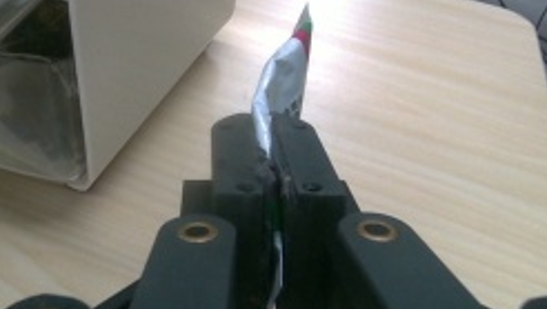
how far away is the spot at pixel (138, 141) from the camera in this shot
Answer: Around 9.2 inches.
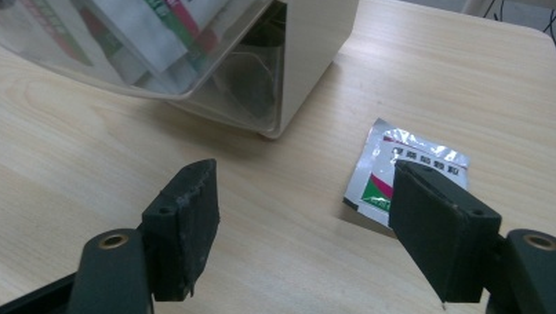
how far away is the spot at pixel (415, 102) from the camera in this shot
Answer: Around 10.0 inches.
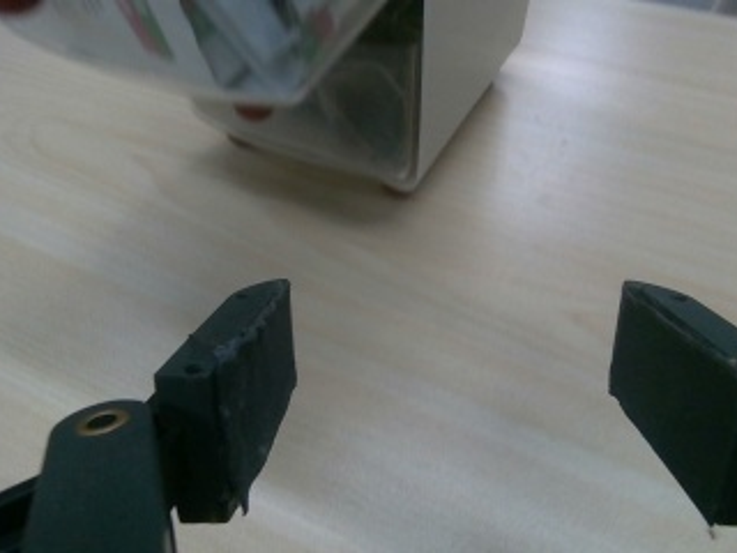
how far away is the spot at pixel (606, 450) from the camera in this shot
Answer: Around 6.3 inches.
